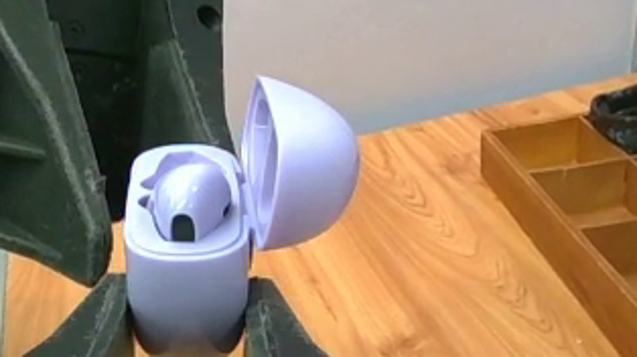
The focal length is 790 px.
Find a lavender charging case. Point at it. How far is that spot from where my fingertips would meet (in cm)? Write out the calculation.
Where the fingertips would meet: at (190, 297), depth: about 14.9 cm
Lavender charging case: at (268, 199), depth: about 12.5 cm
Forward = object depth - fingertip depth = 12.5 - 14.9 = -2.4 cm
Right of the fingertips: about 1.3 cm
Down from the fingertips: about -1.9 cm
Total distance = sqrt(forward^2 + right^2 + down^2) = sqrt((-2.4)^2 + 1.3^2 + (-1.9)^2) = 3.3 cm
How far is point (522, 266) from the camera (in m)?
0.606
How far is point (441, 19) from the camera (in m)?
0.831
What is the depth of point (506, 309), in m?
0.567
